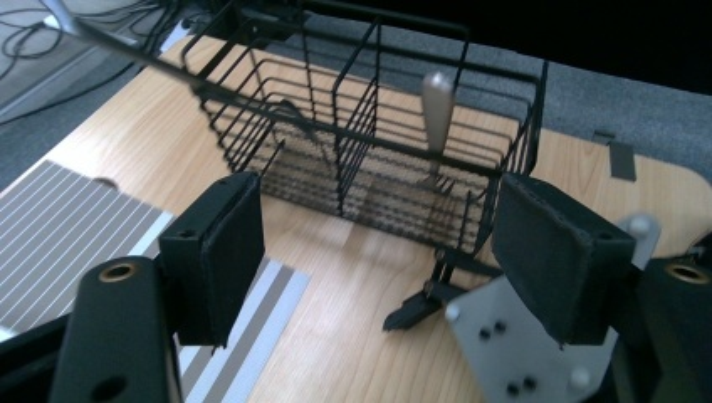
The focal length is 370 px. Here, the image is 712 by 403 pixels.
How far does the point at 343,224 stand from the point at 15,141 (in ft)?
4.814

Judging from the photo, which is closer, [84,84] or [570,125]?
[570,125]

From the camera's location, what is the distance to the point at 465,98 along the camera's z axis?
1337mm

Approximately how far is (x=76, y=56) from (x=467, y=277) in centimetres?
180.2

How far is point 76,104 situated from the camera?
4.275 feet

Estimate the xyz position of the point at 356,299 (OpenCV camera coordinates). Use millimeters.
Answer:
(0, 75, 278)

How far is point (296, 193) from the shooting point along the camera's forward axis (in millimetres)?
328

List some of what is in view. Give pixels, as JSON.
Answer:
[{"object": "grey handle", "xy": [437, 108]}, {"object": "black wire basket", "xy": [370, 143]}]

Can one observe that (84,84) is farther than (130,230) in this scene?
Yes

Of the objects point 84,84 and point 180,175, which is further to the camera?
point 84,84

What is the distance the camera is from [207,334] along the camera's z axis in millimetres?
76

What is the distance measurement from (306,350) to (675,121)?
1.567 m

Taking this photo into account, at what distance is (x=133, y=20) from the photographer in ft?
5.093

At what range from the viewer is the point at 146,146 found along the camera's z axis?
0.366m

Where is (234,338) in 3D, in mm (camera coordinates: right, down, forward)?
(-88, 99, 264)

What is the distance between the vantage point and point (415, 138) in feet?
1.164

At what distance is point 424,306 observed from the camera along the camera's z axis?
9.36 inches

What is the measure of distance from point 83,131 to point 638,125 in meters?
1.550
